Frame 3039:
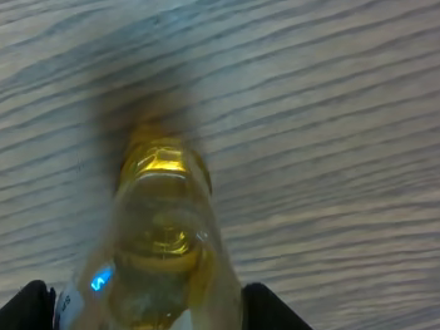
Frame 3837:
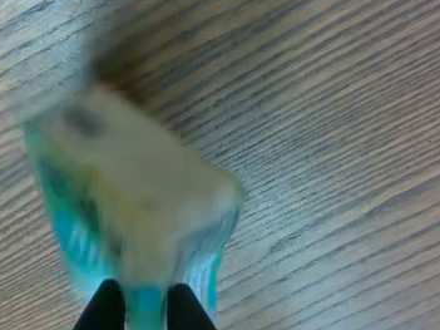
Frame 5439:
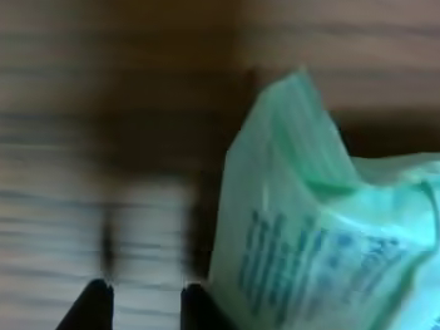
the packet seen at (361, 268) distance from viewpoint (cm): 9.1
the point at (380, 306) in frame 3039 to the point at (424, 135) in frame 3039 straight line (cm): 9.7
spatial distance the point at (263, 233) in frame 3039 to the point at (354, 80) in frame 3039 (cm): 8.9
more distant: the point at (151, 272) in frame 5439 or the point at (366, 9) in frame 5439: point at (151, 272) in frame 5439
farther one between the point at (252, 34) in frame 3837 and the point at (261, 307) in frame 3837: point at (261, 307) in frame 3837
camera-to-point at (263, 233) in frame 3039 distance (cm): 22.1
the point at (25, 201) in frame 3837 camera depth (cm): 16.0
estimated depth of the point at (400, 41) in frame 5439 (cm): 8.5
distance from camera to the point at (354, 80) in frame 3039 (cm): 21.1
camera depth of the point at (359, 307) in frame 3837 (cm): 21.7
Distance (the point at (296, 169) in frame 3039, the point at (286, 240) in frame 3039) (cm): 3.9
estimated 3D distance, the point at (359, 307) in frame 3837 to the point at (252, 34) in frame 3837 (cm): 14.8
